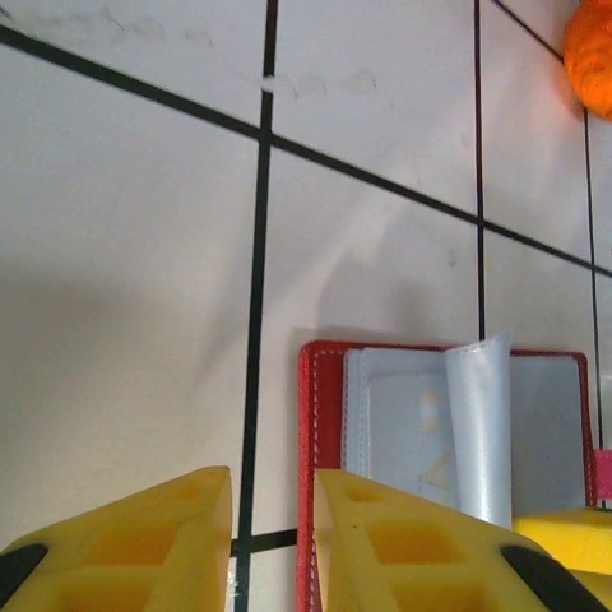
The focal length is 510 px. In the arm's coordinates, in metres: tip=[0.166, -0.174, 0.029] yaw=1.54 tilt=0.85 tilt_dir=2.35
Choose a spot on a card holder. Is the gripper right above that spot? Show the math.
Card holder: at (420, 435)
Going straight down, the gripper lands at: (207, 472)
Error right in the picture: about 0.063 m
Error up in the picture: about 0.004 m
Picture right, in the arm's axes = (cos(yaw), sin(yaw)) = (cos(1.54), sin(1.54)) = (0.031, 1.000)
Picture up, in the arm's axes = (-sin(yaw), cos(yaw)) = (-1.000, 0.031)
Move = error right * picture right + error up * picture up = 0.063 * (0.031, 1.000) + 0.004 * (-1.000, 0.031) = (-0.002, 0.063) m
Goal = tip + move = (0.166, -0.174) + (-0.002, 0.063) = (0.164, -0.111) m
Length of the move = sqrt((-0.002)^2 + 0.063^2) = 0.063 m
Lined up (within 0.02 m)? 0.063 >= 0.02, so no
